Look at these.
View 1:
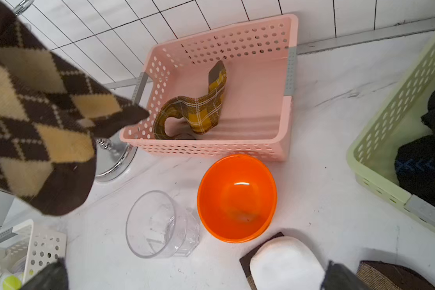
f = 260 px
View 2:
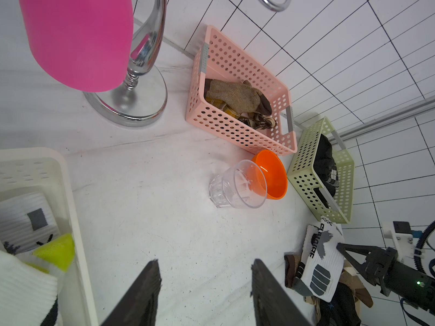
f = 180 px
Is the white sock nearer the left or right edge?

left

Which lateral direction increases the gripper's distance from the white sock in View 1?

left

